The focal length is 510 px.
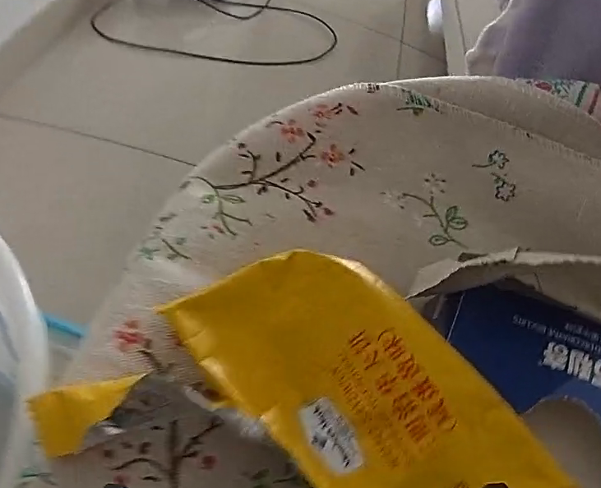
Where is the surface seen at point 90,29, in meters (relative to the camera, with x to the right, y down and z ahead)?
(-0.357, -0.392, 0.777)

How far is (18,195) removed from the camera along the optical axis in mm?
544

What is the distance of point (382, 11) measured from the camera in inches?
44.74

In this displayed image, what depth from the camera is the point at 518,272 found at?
0.471ft

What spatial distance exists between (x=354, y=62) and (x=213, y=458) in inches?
35.84

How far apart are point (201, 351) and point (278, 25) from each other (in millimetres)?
924

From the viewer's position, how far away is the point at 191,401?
0.145m

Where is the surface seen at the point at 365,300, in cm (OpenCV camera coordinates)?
(1.9, 1.6, 14.5)

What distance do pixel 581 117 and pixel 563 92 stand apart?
14 millimetres

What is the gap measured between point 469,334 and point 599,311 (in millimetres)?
47

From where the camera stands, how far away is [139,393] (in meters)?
0.141

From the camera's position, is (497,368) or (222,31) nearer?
(497,368)

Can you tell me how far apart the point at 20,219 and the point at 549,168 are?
53.9 cm

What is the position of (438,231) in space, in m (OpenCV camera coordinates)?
(0.058, -0.007, 0.211)

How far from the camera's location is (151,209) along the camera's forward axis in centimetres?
58.7

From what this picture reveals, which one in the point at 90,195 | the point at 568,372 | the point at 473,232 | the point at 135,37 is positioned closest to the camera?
the point at 568,372

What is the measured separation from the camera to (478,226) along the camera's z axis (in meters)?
0.212

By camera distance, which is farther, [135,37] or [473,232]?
[135,37]

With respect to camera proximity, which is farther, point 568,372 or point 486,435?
point 568,372

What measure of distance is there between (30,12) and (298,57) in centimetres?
46.7

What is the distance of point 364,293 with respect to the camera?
0.147 m

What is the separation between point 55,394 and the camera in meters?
0.125

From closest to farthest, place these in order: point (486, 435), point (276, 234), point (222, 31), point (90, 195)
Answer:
point (486, 435), point (276, 234), point (90, 195), point (222, 31)
